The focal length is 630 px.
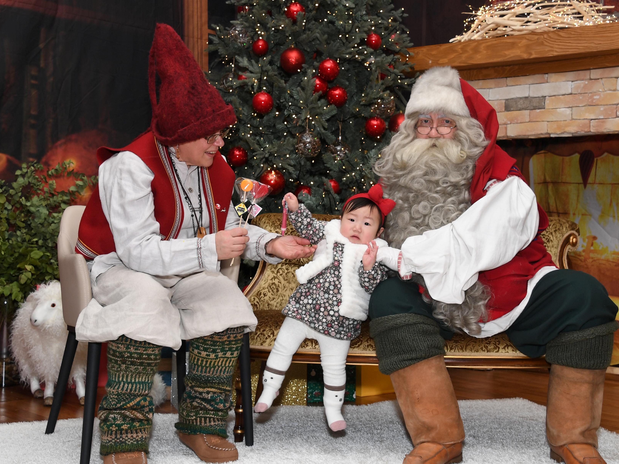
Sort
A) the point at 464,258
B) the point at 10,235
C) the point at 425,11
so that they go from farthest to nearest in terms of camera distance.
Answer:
1. the point at 425,11
2. the point at 10,235
3. the point at 464,258

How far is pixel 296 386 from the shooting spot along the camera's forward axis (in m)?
3.49

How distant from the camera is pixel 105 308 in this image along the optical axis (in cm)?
222

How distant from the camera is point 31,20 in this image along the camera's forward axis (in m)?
4.04

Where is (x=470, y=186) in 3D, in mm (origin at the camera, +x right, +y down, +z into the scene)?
(659, -187, 2586)

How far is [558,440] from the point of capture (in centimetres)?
234

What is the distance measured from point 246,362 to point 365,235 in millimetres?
724

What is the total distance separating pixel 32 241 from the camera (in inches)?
154

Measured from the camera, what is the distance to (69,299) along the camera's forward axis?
249 centimetres

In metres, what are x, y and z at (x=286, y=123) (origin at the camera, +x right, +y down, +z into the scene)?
(-0.14, -0.67, 3.94)

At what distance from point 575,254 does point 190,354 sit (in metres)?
3.23

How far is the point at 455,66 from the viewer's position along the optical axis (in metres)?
4.44

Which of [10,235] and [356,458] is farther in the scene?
[10,235]

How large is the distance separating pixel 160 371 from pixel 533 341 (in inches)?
98.5

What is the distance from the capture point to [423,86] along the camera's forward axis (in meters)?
2.76

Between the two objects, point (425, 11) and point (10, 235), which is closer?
point (10, 235)

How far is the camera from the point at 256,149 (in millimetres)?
3833

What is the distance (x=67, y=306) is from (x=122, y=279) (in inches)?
15.4

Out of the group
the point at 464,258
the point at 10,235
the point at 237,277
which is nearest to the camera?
the point at 464,258

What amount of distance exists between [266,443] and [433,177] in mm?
1317

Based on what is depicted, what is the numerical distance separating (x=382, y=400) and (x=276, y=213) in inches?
49.2

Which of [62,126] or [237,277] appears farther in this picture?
[62,126]

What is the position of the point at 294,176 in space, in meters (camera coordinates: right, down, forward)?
(-0.09, -0.34, 3.91)
